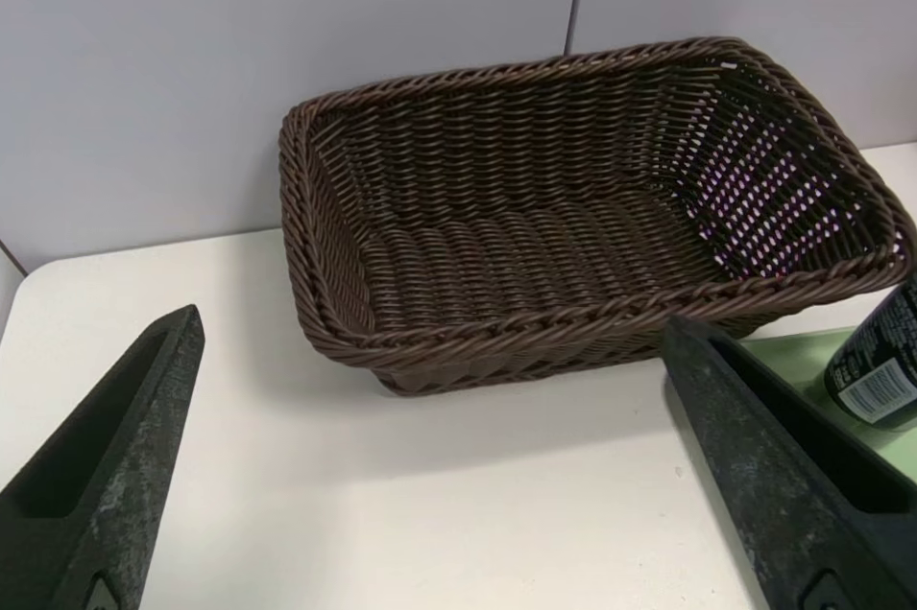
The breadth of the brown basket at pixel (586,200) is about 19 cm.
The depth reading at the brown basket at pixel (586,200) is 44 cm.
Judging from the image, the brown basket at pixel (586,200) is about 30 cm long.
